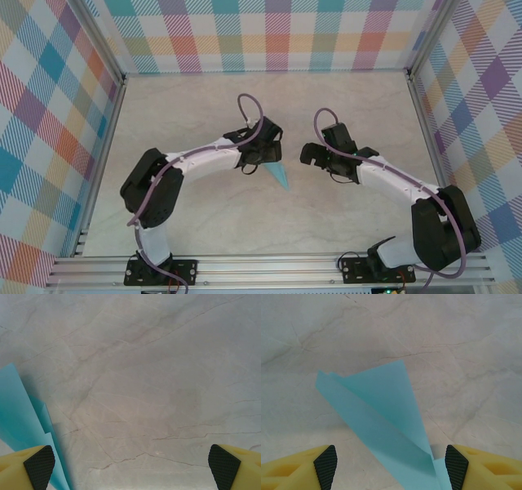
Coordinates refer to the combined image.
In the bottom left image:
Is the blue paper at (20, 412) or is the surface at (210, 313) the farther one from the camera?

The blue paper at (20, 412)

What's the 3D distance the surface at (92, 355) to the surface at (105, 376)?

About 1.2 in

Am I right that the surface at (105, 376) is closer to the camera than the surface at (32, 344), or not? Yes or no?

Yes

